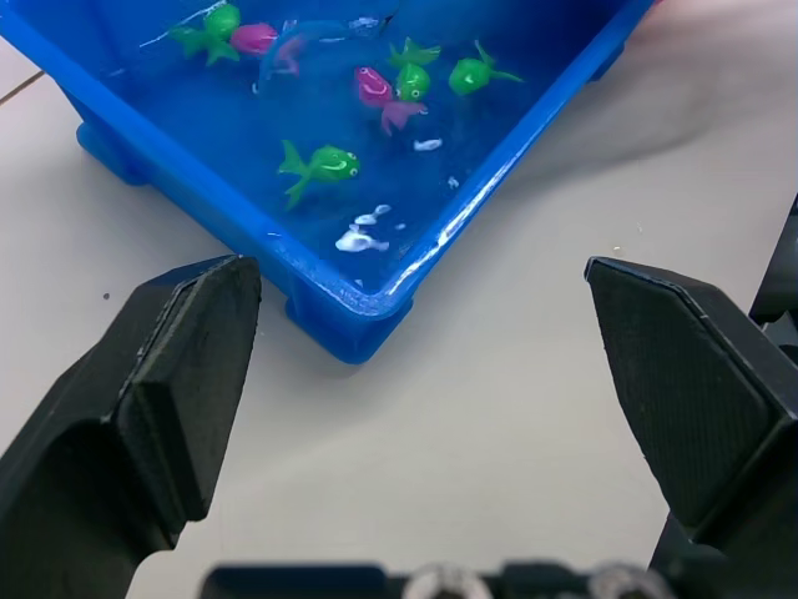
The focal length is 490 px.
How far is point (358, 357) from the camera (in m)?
0.21
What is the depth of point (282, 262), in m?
0.16
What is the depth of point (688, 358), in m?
0.07
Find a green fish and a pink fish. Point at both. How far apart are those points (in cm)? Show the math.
Green fish: at (322, 162), depth ≈ 23.0 cm
Pink fish: at (374, 87), depth ≈ 25.1 cm
Difference across the image ≈ 5.0 cm
Depth difference = 25.1 - 23.0 = 2.1 cm
Straight-line distance = sqrt(difference across the image^2 + depth difference^2) = sqrt(5.0^2 + 2.1^2) = 5.4 cm
